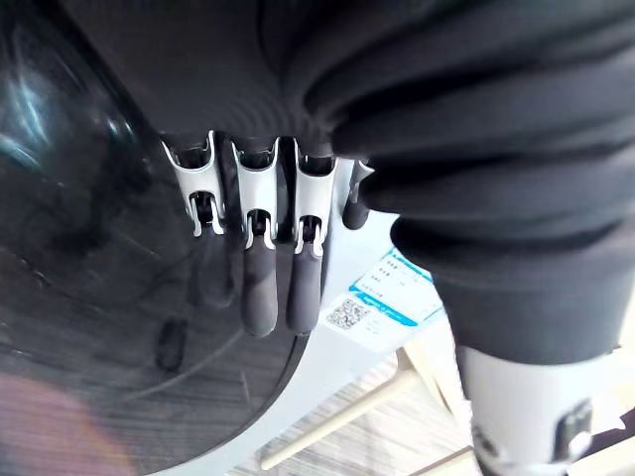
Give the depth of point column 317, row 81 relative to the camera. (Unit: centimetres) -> 7 centimetres
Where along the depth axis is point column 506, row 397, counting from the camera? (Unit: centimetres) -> 9 centimetres
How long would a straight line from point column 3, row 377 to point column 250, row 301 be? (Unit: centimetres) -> 19 centimetres
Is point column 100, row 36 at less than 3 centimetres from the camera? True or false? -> false
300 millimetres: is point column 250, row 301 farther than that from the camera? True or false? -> false
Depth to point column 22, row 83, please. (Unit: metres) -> 0.12 metres
